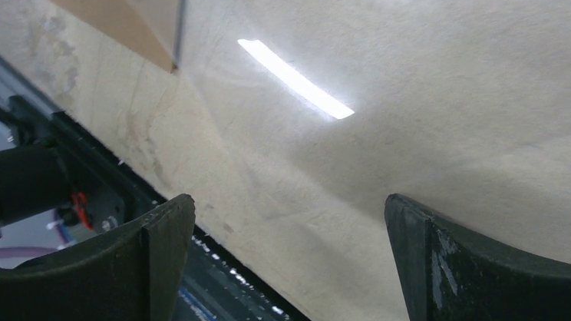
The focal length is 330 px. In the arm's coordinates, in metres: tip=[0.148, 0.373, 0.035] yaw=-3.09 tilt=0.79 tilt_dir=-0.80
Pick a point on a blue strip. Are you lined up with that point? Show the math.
Blue strip: pixel (191, 299)
Spot straight below the gripper: (321, 181)
Offset right in the picture ≈ -0.114 m
Offset up in the picture ≈ -0.125 m
Picture right, in the arm's axes = (cos(yaw), sin(yaw)) = (cos(-3.09), sin(-3.09)) = (-0.999, -0.052)
Picture up, in the arm's axes = (-sin(yaw), cos(yaw)) = (0.052, -0.999)
Move = offset right · picture right + offset up · picture up = -0.114 · (-0.999, -0.052) + (-0.125) · (0.052, -0.999) = (0.107, 0.131) m
New position = tip + move = (0.148, 0.373) + (0.107, 0.131) = (0.255, 0.504) m
Length of the move = √(0.107² + 0.131²) = 0.169 m
Lined up (within 0.02 m)? 0.169 ≥ 0.02, so no
